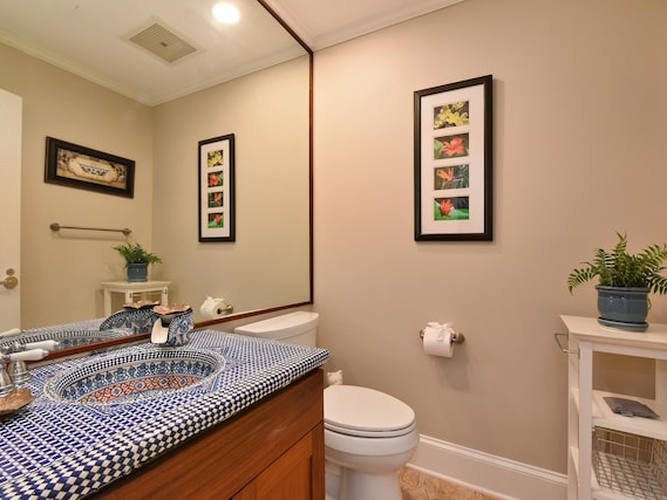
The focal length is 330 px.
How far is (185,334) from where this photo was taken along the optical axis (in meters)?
1.15

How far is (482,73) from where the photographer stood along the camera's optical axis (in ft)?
5.08

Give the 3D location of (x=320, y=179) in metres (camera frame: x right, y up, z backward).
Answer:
(-0.08, 0.43, -2.01)

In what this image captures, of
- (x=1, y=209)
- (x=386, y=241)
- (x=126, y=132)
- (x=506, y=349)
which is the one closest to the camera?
(x=1, y=209)

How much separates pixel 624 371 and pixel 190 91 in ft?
6.96

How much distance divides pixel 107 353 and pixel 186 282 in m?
0.37

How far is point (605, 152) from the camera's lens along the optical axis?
133 cm

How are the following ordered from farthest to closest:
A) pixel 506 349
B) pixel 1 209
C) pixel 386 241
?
pixel 386 241
pixel 506 349
pixel 1 209

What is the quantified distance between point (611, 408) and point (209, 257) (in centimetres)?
164

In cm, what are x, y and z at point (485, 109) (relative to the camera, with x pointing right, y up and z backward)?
(72, 66, -151)

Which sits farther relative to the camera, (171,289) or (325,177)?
(325,177)

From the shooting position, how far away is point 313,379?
98 cm

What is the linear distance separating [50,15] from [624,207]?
7.00 feet

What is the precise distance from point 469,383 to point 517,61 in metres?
1.54

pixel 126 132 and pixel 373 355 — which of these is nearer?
pixel 126 132

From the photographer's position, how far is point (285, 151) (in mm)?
1944

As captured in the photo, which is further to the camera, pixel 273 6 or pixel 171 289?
pixel 273 6

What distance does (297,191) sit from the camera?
6.52 feet

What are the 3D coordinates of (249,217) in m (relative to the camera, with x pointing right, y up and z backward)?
(-0.45, 0.17, -1.76)

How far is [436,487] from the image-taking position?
1.58 meters

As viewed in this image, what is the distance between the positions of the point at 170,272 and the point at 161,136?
52 centimetres

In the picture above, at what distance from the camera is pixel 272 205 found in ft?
6.17

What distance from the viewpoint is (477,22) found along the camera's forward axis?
1564 millimetres
